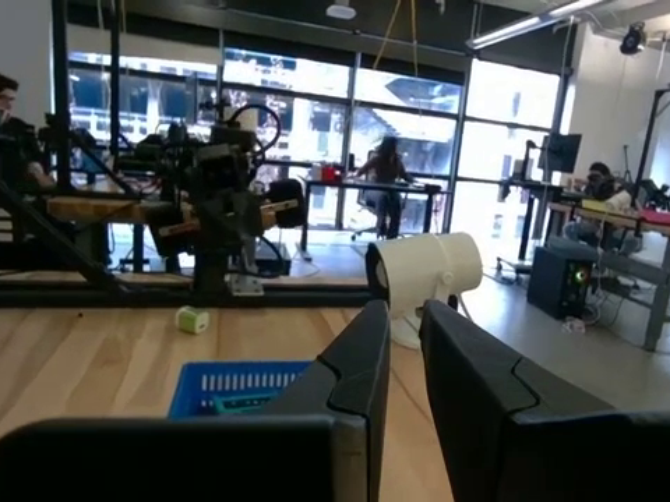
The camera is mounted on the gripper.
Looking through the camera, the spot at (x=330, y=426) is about 0.03 metres away.
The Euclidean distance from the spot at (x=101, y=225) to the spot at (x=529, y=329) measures 2.59 metres.
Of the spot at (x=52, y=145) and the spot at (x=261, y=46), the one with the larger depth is the spot at (x=261, y=46).
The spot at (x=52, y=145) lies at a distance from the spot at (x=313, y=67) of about 2.86 metres.
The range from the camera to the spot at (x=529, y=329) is 2.99 metres.
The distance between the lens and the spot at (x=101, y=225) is 1.70 metres.
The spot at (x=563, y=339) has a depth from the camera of 2.85 metres.
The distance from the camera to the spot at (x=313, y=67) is 4.15 metres.
